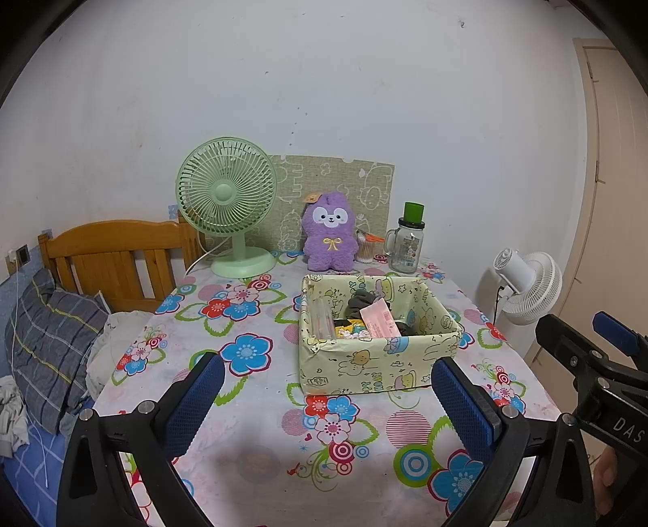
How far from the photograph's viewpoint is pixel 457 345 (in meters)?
0.275

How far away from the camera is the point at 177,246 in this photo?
0.664 m

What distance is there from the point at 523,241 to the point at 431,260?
50.0 cm

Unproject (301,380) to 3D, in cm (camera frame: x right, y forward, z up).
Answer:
(-3.0, 28.1, -11.6)

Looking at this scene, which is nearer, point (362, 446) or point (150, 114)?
point (362, 446)

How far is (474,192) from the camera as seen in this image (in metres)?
0.702

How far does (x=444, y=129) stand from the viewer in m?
0.603

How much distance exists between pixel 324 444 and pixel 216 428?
0.127 metres

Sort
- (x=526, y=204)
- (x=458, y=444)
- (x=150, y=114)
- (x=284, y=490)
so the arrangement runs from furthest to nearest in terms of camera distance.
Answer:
(x=526, y=204) → (x=150, y=114) → (x=458, y=444) → (x=284, y=490)

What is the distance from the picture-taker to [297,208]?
694 millimetres

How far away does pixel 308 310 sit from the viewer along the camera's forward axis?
310 millimetres

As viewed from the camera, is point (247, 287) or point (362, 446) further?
point (247, 287)

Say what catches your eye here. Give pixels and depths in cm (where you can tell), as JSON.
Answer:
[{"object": "glass jar", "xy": [405, 247]}, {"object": "paper-covered box", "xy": [376, 365], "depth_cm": 26.9}, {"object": "patterned board", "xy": [344, 178], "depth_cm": 66.5}, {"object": "green desk fan", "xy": [227, 203], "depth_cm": 44.8}, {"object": "worktop", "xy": [251, 410], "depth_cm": 26.8}, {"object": "pink packet", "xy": [380, 322], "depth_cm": 33.5}]

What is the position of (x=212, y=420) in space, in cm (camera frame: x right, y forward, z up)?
(-13.7, 24.5, -16.4)

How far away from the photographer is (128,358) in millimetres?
296

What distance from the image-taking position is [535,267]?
25.87 inches

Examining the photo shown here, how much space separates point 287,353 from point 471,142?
2.692ft

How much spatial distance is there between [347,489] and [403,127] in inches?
31.71
